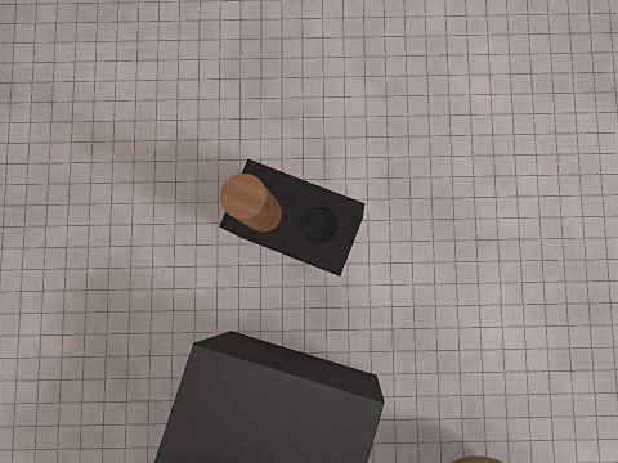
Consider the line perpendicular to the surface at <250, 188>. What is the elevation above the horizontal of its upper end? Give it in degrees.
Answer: 90°.
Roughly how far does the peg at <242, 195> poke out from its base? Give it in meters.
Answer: 0.052 m.
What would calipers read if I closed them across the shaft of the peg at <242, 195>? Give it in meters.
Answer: 0.020 m.
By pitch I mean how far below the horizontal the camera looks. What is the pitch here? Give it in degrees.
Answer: 82°.
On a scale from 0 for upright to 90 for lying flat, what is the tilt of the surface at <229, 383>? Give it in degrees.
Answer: 90°.
